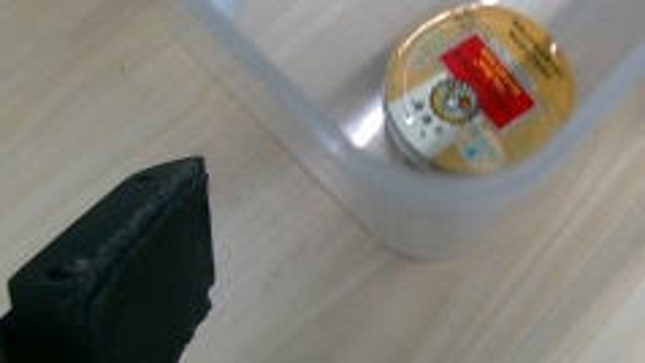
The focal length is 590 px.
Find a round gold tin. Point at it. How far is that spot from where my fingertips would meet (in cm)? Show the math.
Where the fingertips would meet: at (446, 191), depth ≈ 11.4 cm
Round gold tin: at (478, 85), depth ≈ 21.4 cm
Forward = object depth - fingertip depth = 21.4 - 11.4 = 10.0 cm
Right of the fingertips ≈ 2.0 cm
Down from the fingertips ≈ -3.2 cm
Total distance = √(forward² + right² + down²) = √(10.0² + 2.0² + (-3.2)²) = 10.7 cm
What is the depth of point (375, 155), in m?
0.232
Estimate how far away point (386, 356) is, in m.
0.206
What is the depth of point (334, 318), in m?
0.211
